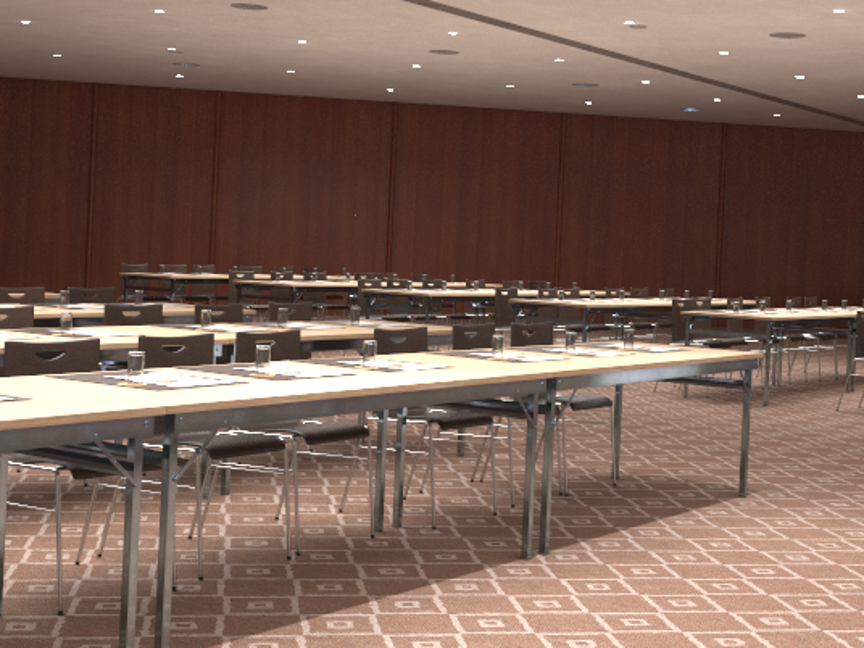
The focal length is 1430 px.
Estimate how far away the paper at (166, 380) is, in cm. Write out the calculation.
Edges: (103, 379), (231, 380)
Physical size ≈ 47.1 cm
Size in the image = √((231 - 103)² + (380 - 379)²) = 128 px
Depth = focal length × physical size / size in the image = 1430 × 47.1 / 128 = 526.2 cm
